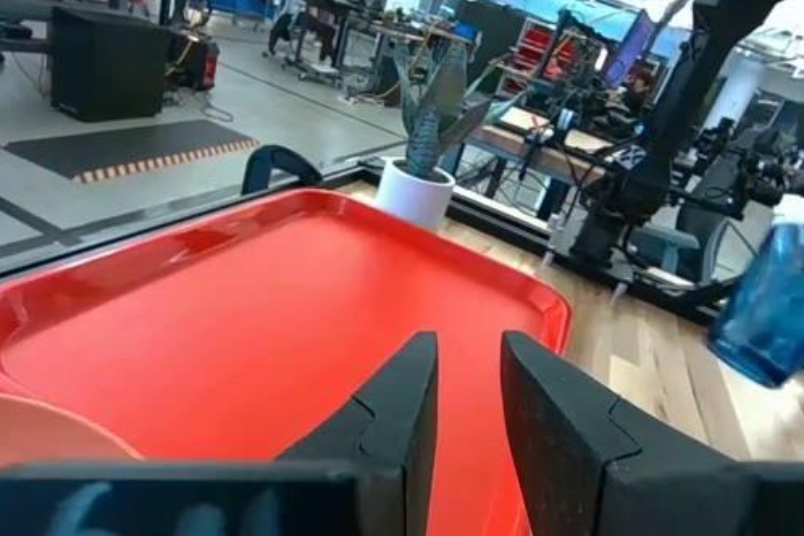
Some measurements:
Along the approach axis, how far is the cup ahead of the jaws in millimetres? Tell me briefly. Approx. 272 millimeters.
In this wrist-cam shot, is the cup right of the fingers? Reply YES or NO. YES.
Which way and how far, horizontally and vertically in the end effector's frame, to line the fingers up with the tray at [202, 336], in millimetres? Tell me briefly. You'd move 173 millimeters left and 122 millimeters down.
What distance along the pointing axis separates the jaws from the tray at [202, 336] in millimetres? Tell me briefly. It's 241 millimeters.
